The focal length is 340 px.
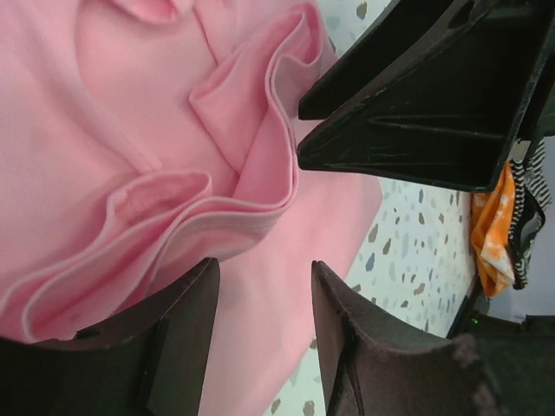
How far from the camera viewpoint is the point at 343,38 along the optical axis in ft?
0.84

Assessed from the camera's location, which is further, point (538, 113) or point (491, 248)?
point (491, 248)

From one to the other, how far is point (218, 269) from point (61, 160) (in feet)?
0.24

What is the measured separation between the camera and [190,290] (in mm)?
103

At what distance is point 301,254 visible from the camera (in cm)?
22.6

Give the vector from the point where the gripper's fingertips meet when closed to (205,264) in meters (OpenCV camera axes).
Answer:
(-0.022, -0.003, -0.017)

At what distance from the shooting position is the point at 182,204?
15.4 centimetres

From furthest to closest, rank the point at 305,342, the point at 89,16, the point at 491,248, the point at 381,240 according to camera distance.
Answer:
1. the point at 491,248
2. the point at 381,240
3. the point at 305,342
4. the point at 89,16

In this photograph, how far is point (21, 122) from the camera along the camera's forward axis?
0.377 ft

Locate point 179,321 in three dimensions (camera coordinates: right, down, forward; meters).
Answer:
(-0.027, 0.029, 0.088)

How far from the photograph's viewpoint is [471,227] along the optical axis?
1.702 ft

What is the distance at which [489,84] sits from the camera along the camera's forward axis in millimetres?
121

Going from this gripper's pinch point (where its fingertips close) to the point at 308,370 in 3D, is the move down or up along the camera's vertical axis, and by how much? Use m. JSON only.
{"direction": "down", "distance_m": 0.094}

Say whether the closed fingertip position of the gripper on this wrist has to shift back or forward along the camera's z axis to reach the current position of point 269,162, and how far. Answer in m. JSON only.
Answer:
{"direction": "forward", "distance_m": 0.021}

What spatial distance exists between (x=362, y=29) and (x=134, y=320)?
0.28 m

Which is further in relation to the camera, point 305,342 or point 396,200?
point 396,200

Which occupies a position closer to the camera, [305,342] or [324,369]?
[324,369]

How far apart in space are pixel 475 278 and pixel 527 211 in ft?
0.44

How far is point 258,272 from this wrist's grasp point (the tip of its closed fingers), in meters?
0.06

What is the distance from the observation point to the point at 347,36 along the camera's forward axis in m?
0.26

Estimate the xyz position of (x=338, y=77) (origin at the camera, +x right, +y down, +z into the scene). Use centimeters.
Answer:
(3.0, -7.2, 18.2)

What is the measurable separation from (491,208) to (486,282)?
0.455 ft

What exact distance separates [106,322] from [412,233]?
1.116 feet

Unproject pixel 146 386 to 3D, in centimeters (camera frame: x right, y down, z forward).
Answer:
(-2.7, 3.5, 6.7)

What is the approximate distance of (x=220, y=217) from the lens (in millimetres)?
148

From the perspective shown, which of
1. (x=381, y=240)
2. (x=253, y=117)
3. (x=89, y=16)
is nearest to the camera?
(x=89, y=16)

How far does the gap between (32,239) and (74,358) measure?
3.99 inches
